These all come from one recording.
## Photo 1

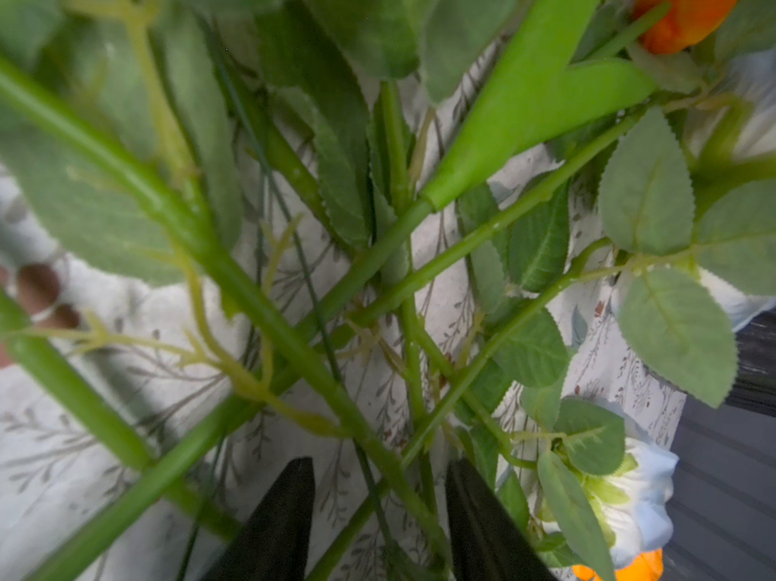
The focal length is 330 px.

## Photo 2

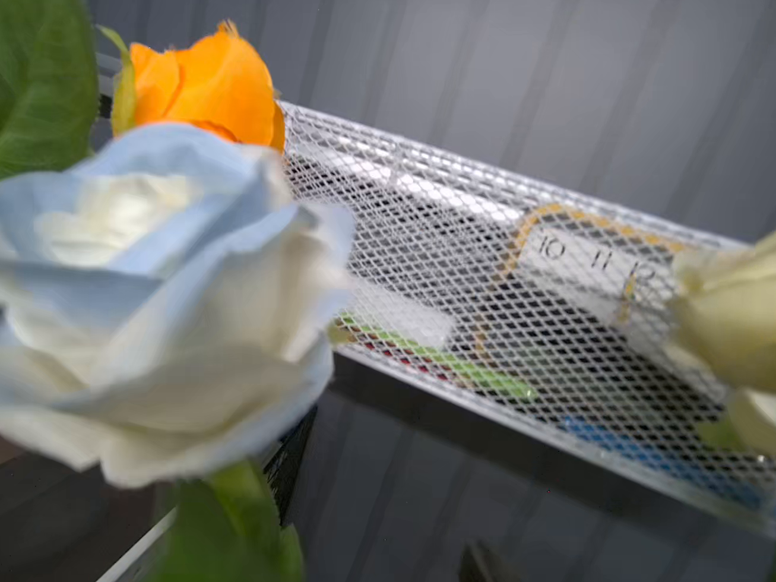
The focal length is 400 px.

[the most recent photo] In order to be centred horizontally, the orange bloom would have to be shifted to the right.
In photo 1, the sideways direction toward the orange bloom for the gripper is right.
